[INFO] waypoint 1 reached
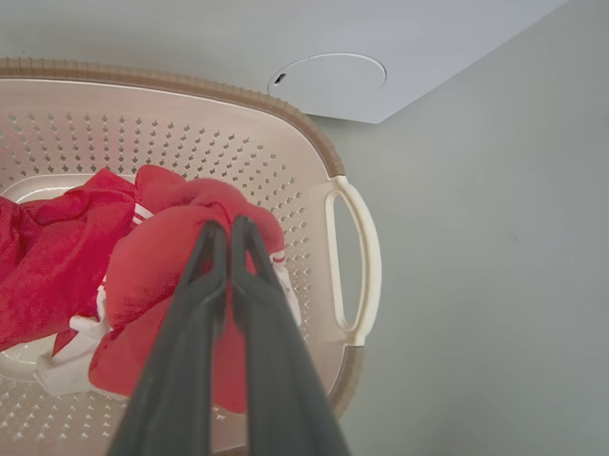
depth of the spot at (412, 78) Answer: 380 mm
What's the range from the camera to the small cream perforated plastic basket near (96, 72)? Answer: 222 mm
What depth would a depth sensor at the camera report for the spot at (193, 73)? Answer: 334 mm
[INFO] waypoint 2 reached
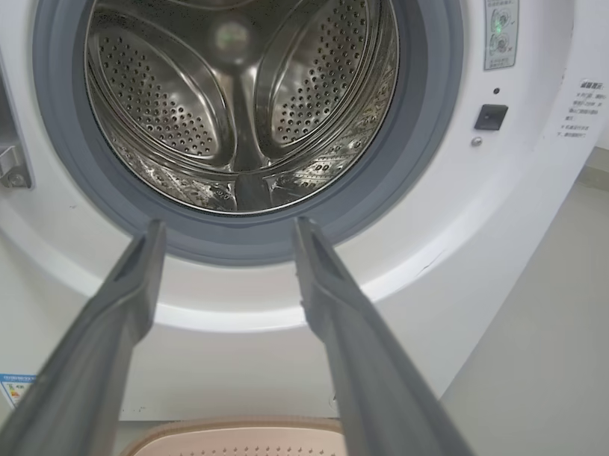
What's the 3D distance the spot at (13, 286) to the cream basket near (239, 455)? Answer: 326 mm
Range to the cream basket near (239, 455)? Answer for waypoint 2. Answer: 449 mm
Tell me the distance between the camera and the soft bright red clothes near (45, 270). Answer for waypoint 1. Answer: 234 mm
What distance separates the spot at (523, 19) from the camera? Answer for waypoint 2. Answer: 300 mm
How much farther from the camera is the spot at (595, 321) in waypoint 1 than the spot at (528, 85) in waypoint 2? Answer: 289 mm
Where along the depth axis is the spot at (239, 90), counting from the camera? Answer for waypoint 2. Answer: 661 mm
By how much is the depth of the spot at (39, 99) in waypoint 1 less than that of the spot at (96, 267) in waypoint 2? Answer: 136 mm
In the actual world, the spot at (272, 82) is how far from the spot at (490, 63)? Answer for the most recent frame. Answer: 430 mm
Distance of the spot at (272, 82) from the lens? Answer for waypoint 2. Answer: 667 mm
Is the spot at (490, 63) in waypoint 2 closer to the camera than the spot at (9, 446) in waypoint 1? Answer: nope
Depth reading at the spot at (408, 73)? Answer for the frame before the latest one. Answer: 371 mm
